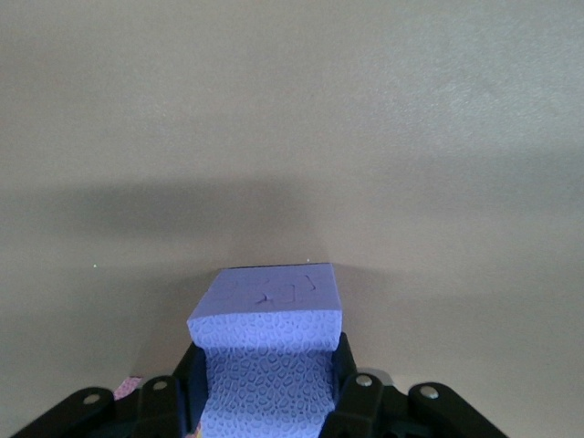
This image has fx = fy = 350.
depth of the spot at pixel column 419, row 201 (cm) ... 18.3
farther object (the spot at pixel column 139, row 326 | the spot at pixel column 532, row 175) ... spot at pixel column 139, row 326
the spot at pixel column 443, row 80 distance from viewpoint (cm) ... 17.0
the spot at pixel column 438, row 349 camera distance (cm) ... 19.8
